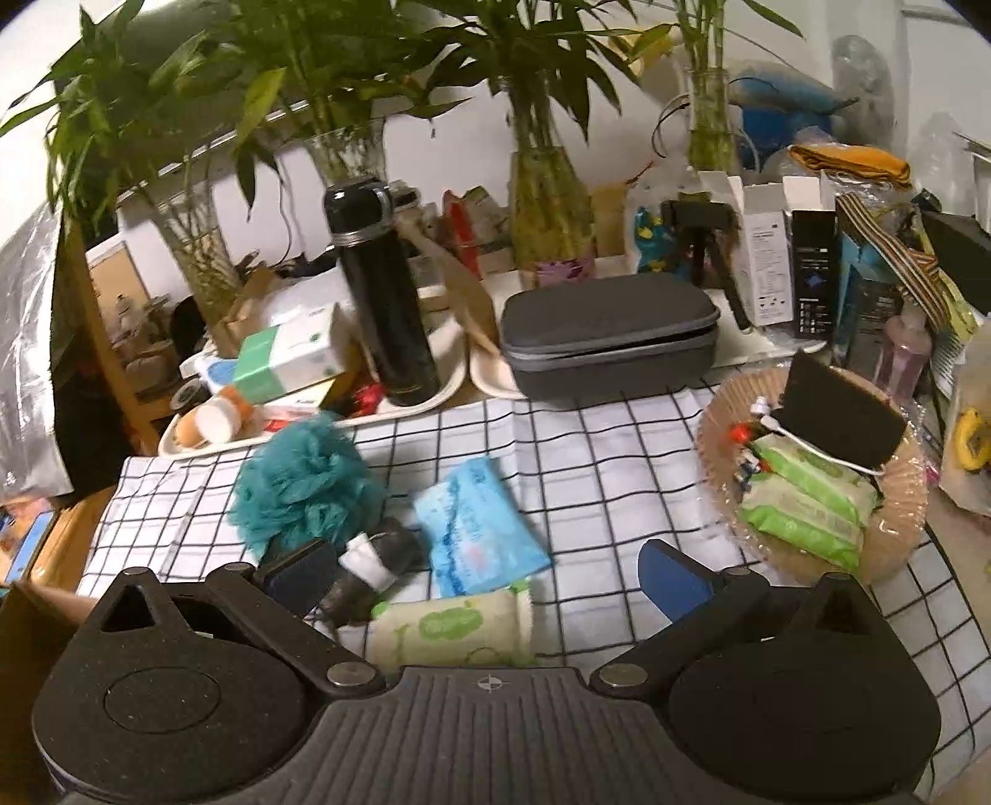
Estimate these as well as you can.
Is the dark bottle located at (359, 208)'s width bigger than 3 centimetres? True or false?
true

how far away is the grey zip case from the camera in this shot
Looks like 38.1 centimetres.

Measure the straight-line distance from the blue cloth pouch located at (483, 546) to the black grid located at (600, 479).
That's roughly 11.1 centimetres.

